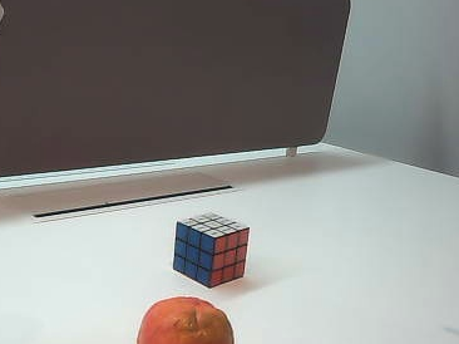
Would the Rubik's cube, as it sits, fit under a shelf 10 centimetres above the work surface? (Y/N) Y
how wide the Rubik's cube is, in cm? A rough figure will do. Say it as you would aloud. eight centimetres
